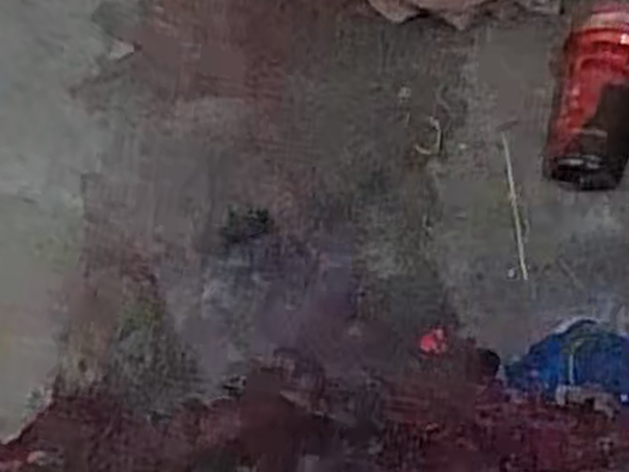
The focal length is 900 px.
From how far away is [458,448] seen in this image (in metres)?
0.642

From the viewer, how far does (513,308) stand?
70.0cm

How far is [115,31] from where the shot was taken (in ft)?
3.116

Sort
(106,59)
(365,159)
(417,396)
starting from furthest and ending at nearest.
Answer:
(106,59)
(365,159)
(417,396)

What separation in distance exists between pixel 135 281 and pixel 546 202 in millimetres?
344

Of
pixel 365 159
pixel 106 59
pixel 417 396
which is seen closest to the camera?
pixel 417 396

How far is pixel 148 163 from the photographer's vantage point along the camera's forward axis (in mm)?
794

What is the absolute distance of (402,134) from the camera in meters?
0.785

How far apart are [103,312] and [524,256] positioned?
34.3 centimetres

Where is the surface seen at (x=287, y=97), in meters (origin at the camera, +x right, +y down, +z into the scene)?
(-0.026, -0.130, 0.848)

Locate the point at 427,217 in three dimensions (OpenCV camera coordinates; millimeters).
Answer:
(95, -16, 751)

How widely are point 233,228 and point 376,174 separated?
13.1 centimetres

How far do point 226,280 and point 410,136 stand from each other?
0.666ft

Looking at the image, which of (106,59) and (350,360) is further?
(106,59)

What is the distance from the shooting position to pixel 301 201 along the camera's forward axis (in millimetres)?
767

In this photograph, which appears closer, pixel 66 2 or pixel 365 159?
pixel 365 159

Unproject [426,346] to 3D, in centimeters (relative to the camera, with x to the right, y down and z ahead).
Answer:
(8.6, 8.5, 69.1)

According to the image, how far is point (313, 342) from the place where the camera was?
27.42 inches

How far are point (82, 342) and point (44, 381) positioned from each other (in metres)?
0.041

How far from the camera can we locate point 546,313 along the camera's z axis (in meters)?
0.694

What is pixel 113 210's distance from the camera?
30.55 inches

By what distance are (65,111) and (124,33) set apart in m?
0.142

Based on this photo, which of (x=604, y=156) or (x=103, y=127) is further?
(x=103, y=127)
